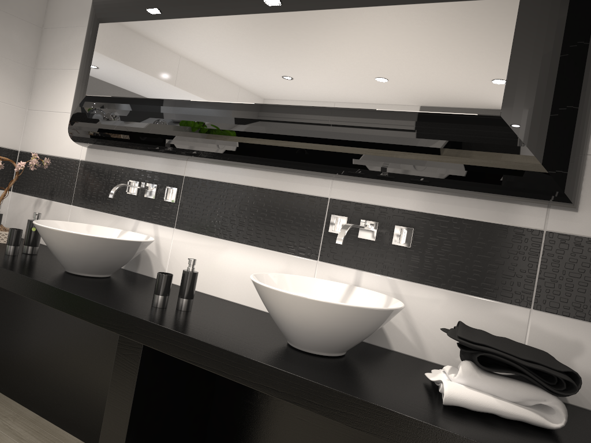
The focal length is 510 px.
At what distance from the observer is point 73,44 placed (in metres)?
3.27

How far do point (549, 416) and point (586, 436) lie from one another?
0.11 meters

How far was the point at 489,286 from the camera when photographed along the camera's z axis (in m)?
1.86

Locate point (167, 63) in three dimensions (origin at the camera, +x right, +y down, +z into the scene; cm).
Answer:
(-62, -68, 245)

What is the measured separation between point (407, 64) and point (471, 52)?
0.22 meters

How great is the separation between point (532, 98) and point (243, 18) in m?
1.26

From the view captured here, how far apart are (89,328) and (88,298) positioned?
2.49 feet

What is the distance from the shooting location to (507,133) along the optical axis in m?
1.65

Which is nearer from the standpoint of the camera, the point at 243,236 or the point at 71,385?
the point at 243,236

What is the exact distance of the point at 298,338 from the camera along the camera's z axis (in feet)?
5.62

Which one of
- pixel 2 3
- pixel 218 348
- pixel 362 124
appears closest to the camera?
pixel 218 348

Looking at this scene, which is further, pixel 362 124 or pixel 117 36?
pixel 117 36

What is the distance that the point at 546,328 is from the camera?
69.2 inches

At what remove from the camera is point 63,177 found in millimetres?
3165

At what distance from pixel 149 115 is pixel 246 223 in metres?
0.71

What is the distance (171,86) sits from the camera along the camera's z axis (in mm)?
2419

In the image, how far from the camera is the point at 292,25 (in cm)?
211

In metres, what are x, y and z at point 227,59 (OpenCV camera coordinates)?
(-0.30, -0.64, 2.26)

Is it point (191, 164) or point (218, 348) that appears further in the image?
point (191, 164)

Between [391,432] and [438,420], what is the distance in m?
0.12

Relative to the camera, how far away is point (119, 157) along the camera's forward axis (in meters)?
2.93

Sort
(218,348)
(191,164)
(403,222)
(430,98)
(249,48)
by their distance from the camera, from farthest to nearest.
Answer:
(191,164) > (249,48) > (403,222) > (430,98) > (218,348)

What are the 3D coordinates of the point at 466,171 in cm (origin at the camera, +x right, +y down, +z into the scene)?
(59, -11, 176)
